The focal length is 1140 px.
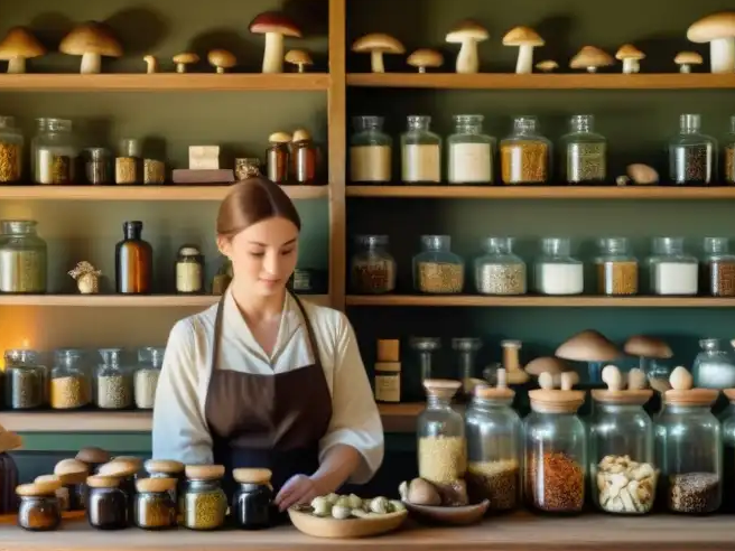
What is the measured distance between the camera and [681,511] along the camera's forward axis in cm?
247

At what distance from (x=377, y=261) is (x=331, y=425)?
0.83 metres

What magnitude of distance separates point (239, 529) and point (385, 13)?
79.6 inches

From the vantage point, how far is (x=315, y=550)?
219cm

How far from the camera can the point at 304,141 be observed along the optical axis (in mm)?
3546

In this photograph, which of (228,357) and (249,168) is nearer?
(228,357)

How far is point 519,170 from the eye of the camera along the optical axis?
3.57 metres

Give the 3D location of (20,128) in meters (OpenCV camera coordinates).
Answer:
(-1.15, -0.49, 3.72)

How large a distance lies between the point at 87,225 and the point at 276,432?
4.22 feet

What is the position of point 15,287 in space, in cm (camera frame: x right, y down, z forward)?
(-110, 4, 352)

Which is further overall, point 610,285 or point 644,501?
point 610,285

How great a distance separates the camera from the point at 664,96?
3796 millimetres

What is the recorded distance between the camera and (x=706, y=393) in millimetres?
2451

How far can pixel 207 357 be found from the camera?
278 centimetres

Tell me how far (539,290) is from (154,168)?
1.29m

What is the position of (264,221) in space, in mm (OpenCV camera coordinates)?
(-245, -130, 2702)

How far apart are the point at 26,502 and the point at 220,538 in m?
0.40

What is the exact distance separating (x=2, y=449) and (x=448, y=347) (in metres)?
1.78

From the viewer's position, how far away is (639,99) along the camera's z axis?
3.79 metres

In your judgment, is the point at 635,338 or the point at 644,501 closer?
the point at 644,501

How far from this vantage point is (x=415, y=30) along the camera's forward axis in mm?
3742
